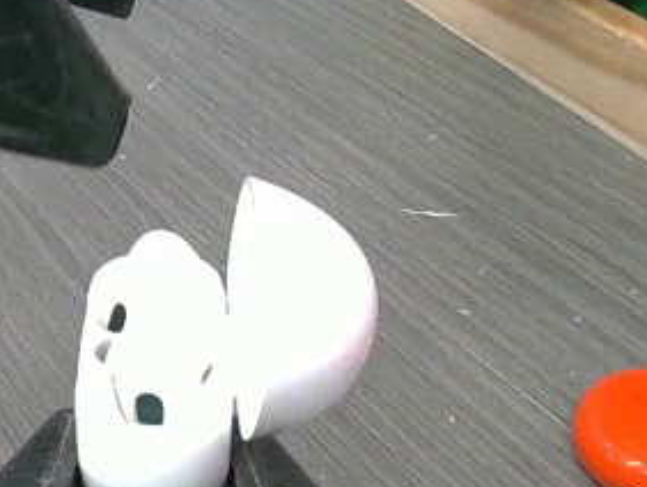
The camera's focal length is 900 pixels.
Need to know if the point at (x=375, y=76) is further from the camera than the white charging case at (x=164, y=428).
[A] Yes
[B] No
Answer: A
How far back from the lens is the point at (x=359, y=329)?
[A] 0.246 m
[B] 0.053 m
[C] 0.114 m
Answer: C
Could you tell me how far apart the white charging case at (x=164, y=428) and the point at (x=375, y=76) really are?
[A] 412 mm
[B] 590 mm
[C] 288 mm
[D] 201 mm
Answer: A
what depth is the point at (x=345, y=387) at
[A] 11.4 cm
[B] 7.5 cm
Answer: A
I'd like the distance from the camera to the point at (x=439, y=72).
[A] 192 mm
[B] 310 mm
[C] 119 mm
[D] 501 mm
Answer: D
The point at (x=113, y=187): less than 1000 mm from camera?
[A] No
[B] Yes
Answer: B
